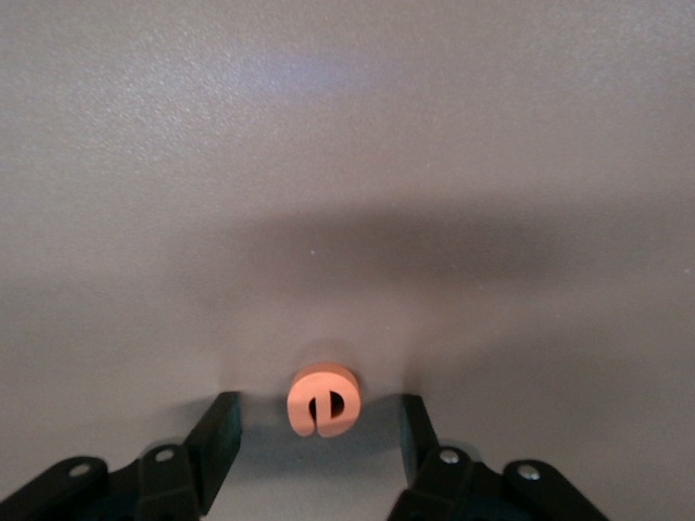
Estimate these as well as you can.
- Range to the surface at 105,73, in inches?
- Maybe 5.1 inches.
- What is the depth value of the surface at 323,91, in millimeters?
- It's roughly 132 millimeters from the lens.
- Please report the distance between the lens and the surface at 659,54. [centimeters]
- 13.3 centimeters from the camera.
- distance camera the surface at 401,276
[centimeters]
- Looks like 14.5 centimeters.
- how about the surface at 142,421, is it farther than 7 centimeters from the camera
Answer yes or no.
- yes
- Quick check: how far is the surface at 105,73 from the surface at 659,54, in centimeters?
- That's roughly 17.4 centimeters.
